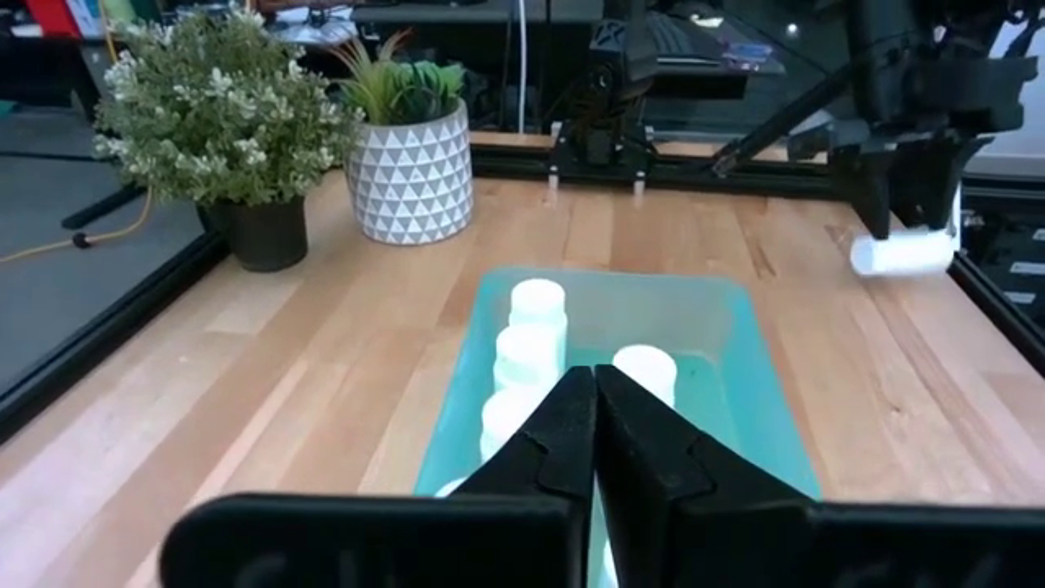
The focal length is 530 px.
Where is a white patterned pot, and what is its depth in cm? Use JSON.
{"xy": [409, 169], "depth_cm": 50.7}
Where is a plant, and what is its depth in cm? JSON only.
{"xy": [222, 124], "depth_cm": 39.2}
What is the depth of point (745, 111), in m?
1.005
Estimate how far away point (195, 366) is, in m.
0.405
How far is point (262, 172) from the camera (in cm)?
42.1
